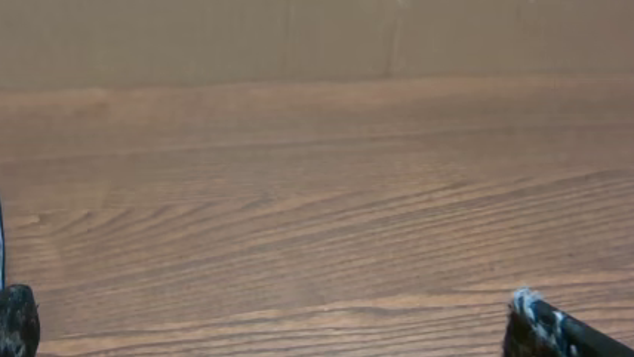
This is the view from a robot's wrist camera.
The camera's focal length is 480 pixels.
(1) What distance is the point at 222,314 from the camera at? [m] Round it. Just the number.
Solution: 0.31
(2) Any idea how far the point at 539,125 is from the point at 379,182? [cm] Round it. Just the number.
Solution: 25
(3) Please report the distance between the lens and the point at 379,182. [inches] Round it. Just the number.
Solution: 18
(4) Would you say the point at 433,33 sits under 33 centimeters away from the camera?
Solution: No
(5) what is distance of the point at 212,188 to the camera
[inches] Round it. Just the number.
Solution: 16
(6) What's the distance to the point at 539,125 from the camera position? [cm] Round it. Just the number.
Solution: 58
